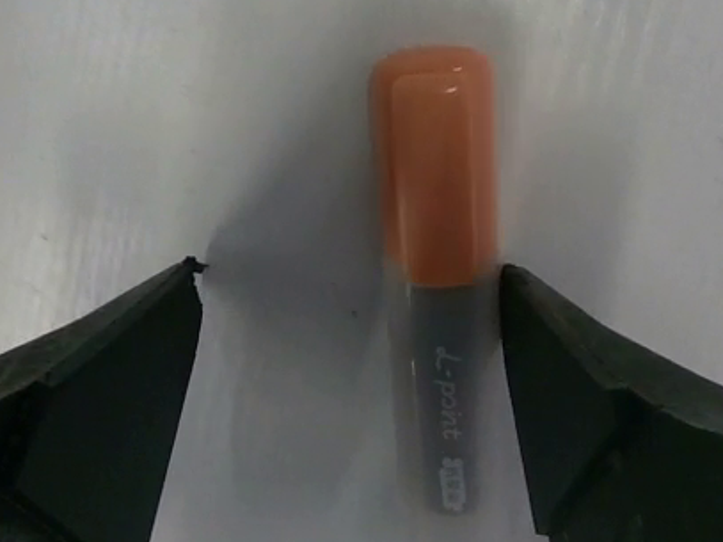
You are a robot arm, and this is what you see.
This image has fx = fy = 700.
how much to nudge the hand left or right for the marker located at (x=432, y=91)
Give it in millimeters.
right: 16 millimetres
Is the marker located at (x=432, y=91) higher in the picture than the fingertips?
yes
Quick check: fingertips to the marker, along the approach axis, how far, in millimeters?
15 millimetres
